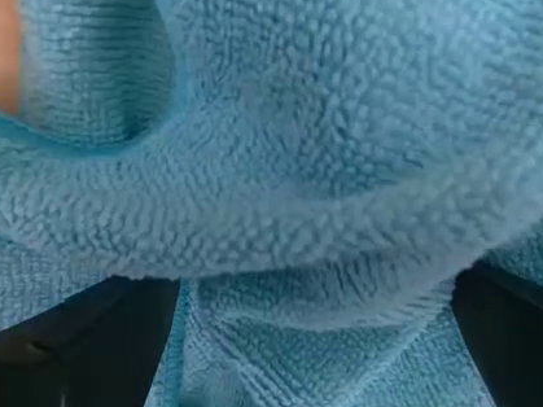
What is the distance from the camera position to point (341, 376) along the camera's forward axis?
105 millimetres

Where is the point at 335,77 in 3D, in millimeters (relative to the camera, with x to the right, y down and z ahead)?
(12, -23, 76)

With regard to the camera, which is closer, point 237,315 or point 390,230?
point 390,230

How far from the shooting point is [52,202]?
0.087 meters

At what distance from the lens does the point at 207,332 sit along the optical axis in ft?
0.345

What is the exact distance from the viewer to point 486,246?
0.266 ft

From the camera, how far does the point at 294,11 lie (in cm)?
7.4

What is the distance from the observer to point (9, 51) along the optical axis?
0.090 metres

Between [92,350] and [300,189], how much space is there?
0.153ft

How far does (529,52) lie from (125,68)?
7.8 centimetres

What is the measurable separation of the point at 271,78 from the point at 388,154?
27 millimetres

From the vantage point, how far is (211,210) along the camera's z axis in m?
0.085

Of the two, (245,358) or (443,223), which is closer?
(443,223)

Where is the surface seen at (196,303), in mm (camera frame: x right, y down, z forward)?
(-18, 24, 103)

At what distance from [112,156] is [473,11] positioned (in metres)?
0.076

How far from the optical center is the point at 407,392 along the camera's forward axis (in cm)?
11.2

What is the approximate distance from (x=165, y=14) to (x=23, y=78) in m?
0.035

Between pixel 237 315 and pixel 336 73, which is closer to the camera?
pixel 336 73

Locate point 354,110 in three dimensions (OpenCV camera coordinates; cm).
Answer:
(1.5, -1.7, 7.8)

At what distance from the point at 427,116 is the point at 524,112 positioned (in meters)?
0.016

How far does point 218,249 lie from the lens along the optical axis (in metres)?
0.085
